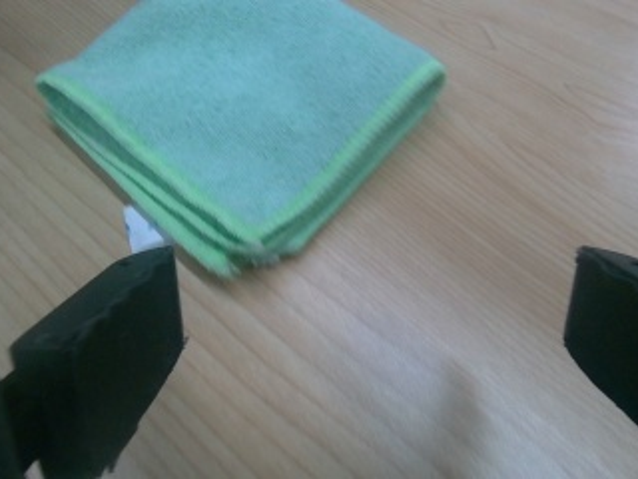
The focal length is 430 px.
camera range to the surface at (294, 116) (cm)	16.5
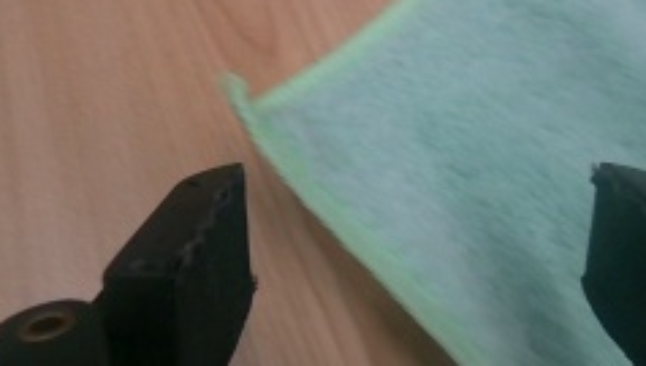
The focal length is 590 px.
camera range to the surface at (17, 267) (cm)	16.0
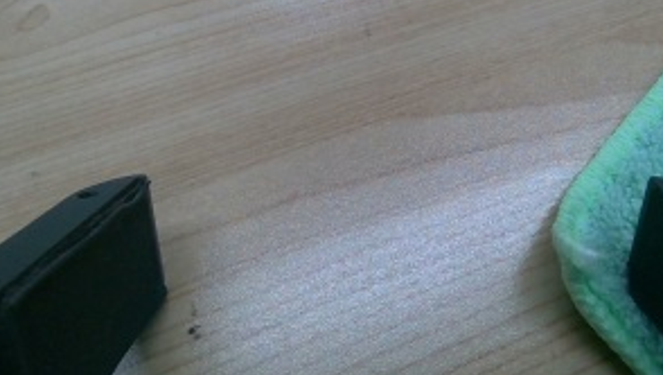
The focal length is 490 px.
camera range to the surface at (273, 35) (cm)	12.4
